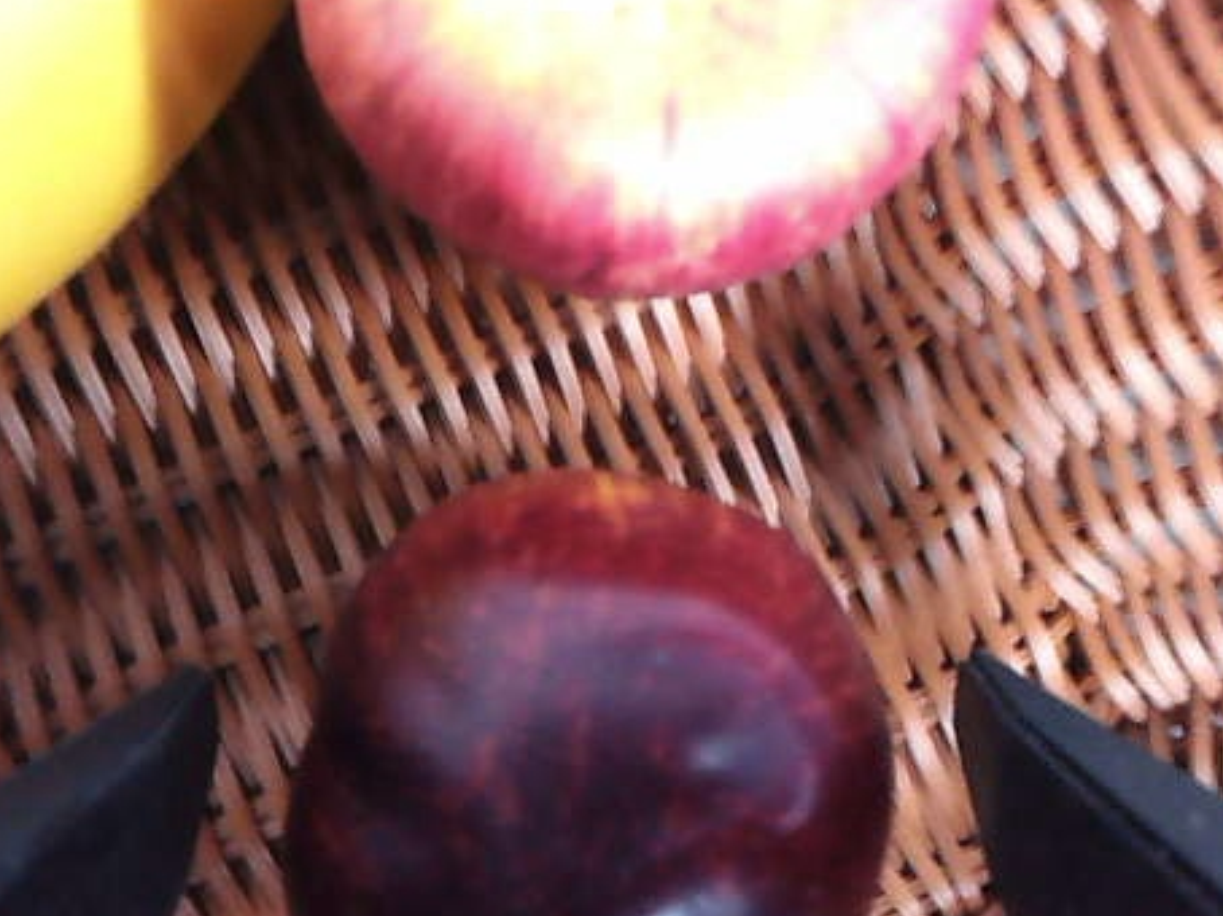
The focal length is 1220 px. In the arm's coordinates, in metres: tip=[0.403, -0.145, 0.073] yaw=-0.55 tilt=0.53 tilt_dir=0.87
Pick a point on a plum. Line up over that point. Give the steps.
Plum: pixel (591, 763)
Spot straight below the gripper: (601, 694)
Offset right in the picture: about -0.003 m
Offset up in the picture: about -0.004 m
Picture right, in the arm's axes = (cos(yaw), sin(yaw)) = (cos(-0.55), sin(-0.55)) = (0.853, -0.523)
Picture up, in the arm's axes = (-sin(yaw), cos(yaw)) = (0.523, 0.853)
Move = offset right * picture right + offset up * picture up = -0.003 * (0.853, -0.523) + (-0.004) * (0.523, 0.853) = (-0.005, -0.002) m
Target = tip + move = (0.403, -0.145) + (-0.005, -0.002) = (0.398, -0.147) m
Length of the move = sqrt((-0.005)^2 + (-0.002)^2) = 0.005 m
Lined up already (within 0.02 m)? 0.005 < 0.02, so yes
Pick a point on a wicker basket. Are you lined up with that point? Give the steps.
Wicker basket: pixel (1111, 373)
Spot straight below the gripper: (601, 694)
Offset right in the picture: about 0.063 m
Offset up in the picture: about 0.035 m
Picture right, in the arm's axes = (cos(yaw), sin(yaw)) = (cos(-0.55), sin(-0.55)) = (0.853, -0.523)
Picture up, in the arm's axes = (-sin(yaw), cos(yaw)) = (0.523, 0.853)
Move = offset right * picture right + offset up * picture up = 0.063 * (0.853, -0.523) + 0.035 * (0.523, 0.853) = (0.072, -0.003) m
Target = tip + move = (0.403, -0.145) + (0.072, -0.003) = (0.475, -0.148) m
Length of the move = sqrt(0.072^2 + (-0.003)^2) = 0.072 m
Lined up (within 0.02 m)? 0.072 >= 0.02, so no
